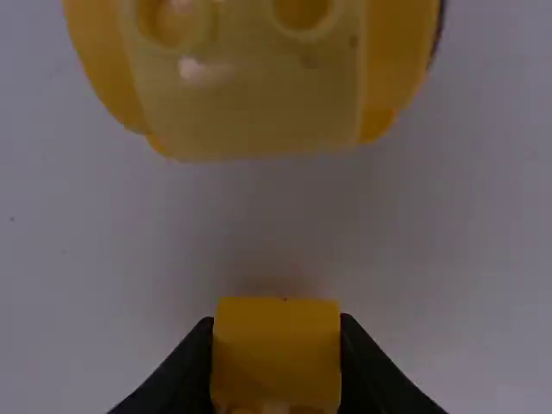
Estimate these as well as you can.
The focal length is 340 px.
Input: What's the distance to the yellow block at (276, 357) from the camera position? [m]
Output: 0.079 m
